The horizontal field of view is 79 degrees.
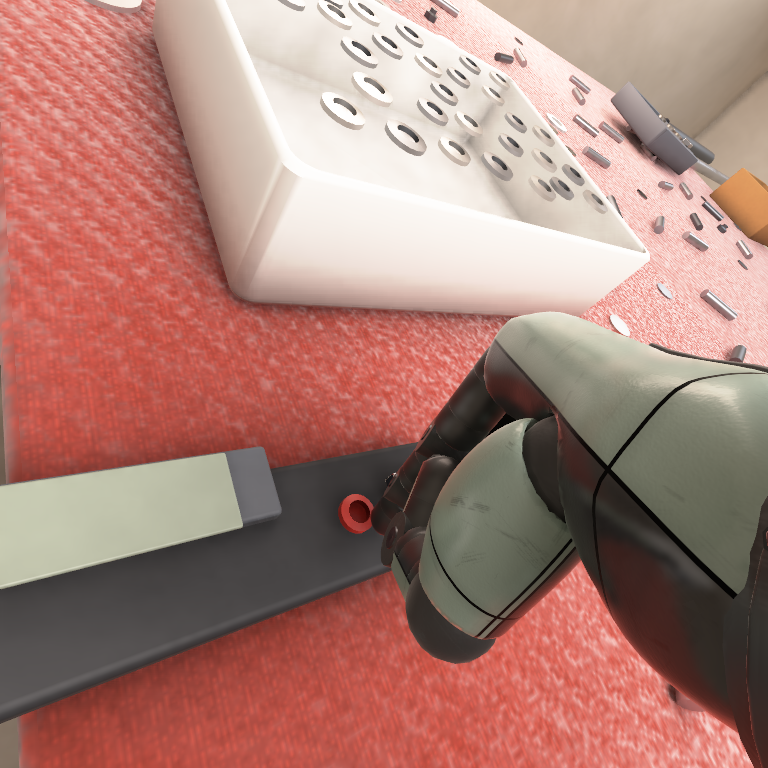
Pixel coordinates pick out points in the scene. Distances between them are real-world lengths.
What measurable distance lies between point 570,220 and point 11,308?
1.509 ft

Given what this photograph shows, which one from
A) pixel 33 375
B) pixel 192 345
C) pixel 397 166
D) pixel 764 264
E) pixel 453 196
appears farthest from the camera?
pixel 764 264

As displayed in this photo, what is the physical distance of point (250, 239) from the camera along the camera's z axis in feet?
0.755

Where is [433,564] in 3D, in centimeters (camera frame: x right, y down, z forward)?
(1.1, 3.9, 9.9)

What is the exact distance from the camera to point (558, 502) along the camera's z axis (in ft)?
0.271

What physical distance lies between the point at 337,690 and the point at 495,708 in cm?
7.9

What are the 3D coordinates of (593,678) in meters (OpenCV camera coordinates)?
(0.111, 0.156, 0.245)

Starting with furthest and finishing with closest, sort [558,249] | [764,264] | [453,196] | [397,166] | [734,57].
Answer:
[734,57] → [764,264] → [453,196] → [397,166] → [558,249]

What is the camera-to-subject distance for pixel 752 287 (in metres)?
1.054

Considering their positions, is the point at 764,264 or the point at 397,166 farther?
the point at 764,264

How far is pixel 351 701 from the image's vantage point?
0.181 m

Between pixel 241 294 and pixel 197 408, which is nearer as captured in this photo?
pixel 197 408

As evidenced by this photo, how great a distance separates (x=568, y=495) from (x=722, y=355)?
2.455 ft

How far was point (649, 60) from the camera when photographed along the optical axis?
2111 millimetres

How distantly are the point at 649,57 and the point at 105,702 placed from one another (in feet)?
9.280

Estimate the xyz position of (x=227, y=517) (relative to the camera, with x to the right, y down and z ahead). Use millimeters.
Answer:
(-56, 48, 166)

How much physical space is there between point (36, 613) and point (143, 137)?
28.0cm

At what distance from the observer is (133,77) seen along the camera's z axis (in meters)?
0.322

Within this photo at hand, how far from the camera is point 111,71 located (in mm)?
313

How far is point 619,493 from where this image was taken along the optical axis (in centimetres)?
6.3

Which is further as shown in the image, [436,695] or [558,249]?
[558,249]

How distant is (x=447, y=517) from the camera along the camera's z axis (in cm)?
9.5

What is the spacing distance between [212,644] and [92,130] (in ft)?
0.953
